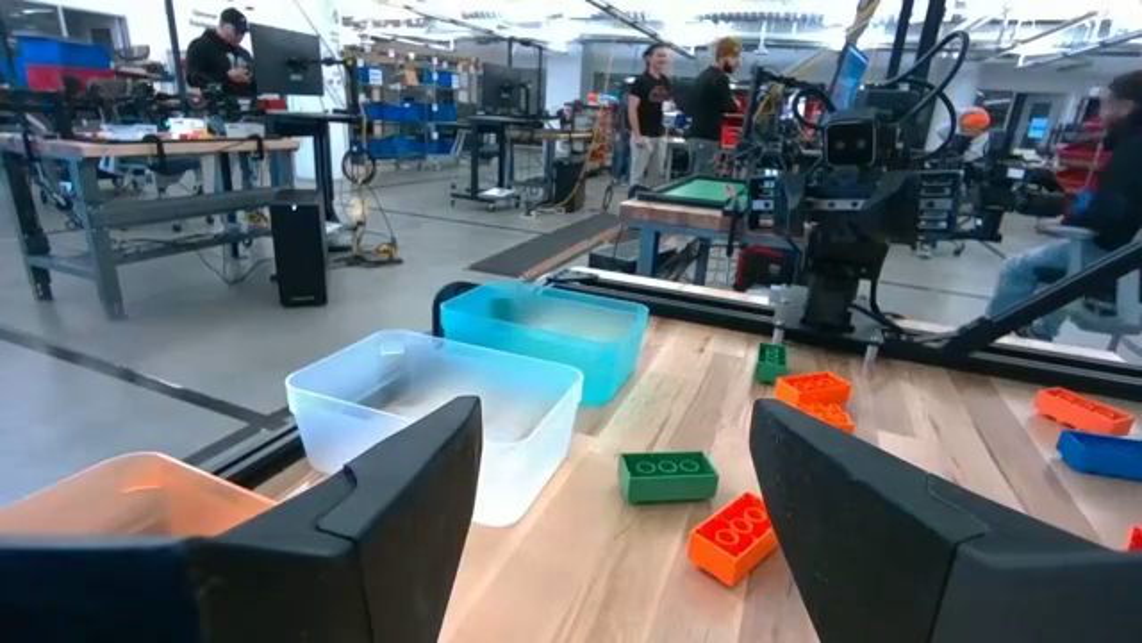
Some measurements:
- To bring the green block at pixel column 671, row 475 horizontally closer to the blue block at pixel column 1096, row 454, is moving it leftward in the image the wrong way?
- Yes.
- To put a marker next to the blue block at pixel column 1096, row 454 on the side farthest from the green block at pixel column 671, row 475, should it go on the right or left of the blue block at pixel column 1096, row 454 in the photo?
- Right.
